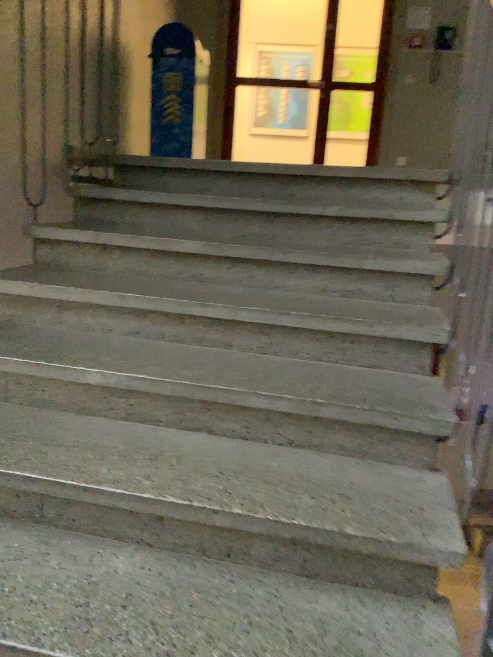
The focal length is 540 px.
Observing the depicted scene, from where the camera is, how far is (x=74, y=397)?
160 centimetres

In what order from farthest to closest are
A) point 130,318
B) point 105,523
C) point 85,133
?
point 85,133 > point 130,318 > point 105,523

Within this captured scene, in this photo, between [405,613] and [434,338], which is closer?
[405,613]

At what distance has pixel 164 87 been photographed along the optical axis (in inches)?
168

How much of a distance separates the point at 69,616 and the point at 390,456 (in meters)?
0.83

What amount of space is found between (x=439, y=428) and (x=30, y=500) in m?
1.02

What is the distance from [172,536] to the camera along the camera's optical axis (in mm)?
1272

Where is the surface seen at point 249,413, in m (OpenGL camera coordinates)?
(0.01, -0.25, -1.48)

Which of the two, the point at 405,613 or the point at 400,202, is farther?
the point at 400,202

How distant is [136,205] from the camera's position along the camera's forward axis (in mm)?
2412

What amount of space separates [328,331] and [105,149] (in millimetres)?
2700

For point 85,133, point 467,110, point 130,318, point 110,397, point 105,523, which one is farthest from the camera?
point 85,133

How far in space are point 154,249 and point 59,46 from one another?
1442 millimetres

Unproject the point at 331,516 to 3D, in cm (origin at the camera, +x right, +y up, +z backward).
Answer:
(19, -42, -118)

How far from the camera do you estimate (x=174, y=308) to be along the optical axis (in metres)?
1.77

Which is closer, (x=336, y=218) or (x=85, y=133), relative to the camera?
(x=336, y=218)

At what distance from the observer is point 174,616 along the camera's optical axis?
1.07 m

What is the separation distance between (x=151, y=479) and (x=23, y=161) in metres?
2.07

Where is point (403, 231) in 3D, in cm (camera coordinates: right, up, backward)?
(61, 35, -211)

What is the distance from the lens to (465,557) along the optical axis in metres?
1.04

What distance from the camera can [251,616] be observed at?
109 centimetres

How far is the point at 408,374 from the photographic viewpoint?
1566 millimetres

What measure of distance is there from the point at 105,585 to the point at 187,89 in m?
3.89
